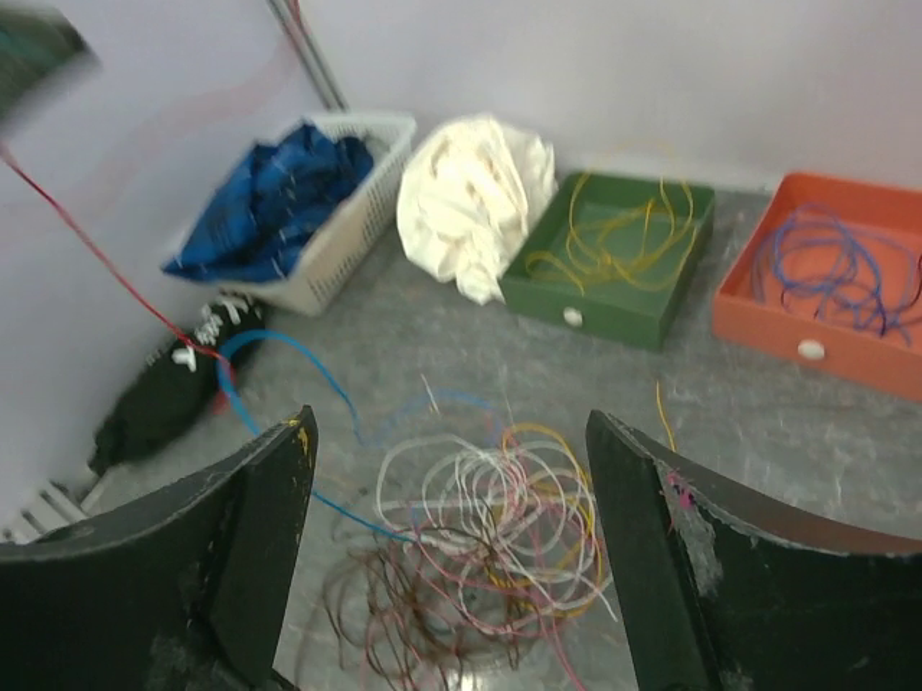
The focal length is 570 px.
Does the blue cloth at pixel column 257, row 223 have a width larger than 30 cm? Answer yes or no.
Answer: No
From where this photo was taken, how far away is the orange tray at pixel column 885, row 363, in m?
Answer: ~0.472 m
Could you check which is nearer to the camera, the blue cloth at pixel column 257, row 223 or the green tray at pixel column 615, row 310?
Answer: The green tray
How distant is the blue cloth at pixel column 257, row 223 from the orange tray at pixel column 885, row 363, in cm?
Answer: ~64.8 cm
